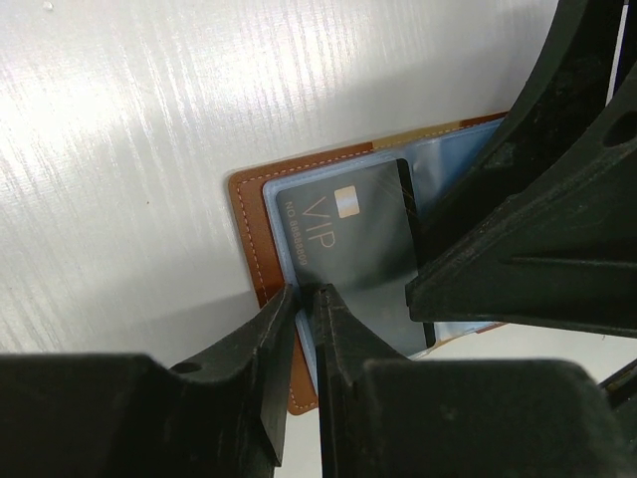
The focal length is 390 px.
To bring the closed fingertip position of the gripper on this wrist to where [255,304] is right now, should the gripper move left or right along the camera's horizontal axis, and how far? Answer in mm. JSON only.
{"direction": "left", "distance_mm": 19}

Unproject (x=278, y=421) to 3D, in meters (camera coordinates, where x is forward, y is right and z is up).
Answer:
(0.104, -0.011, -0.048)

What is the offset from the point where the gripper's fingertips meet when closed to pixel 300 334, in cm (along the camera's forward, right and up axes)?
(0.9, -0.2, -1.8)

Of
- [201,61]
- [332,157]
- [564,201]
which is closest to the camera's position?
[564,201]

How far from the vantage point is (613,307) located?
0.121 m

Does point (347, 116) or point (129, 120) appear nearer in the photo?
point (129, 120)

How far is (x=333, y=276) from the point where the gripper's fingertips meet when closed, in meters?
0.014

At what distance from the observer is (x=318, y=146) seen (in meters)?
0.150

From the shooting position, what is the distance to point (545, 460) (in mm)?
29

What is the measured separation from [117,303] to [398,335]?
0.111 meters

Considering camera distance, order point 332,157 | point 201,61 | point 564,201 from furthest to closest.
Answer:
point 332,157 → point 201,61 → point 564,201

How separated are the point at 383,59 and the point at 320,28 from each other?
0.028 meters

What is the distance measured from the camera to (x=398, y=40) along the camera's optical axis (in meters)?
0.154

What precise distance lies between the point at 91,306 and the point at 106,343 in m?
0.014

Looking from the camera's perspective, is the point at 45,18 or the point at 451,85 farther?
the point at 451,85

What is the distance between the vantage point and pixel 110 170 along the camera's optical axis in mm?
123

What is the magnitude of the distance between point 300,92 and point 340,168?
0.104 feet

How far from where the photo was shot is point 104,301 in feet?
0.427

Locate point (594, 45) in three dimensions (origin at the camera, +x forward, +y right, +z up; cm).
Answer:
(12.6, 8.9, 6.5)

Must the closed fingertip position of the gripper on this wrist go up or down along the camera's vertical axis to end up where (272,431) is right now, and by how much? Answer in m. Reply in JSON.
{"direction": "down", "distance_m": 0.025}

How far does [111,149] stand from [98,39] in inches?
1.27

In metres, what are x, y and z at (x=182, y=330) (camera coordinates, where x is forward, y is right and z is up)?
(0.143, -0.051, -0.032)

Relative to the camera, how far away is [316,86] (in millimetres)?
144

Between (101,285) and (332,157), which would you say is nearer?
(101,285)

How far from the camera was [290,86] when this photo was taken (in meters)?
0.141

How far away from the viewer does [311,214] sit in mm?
148
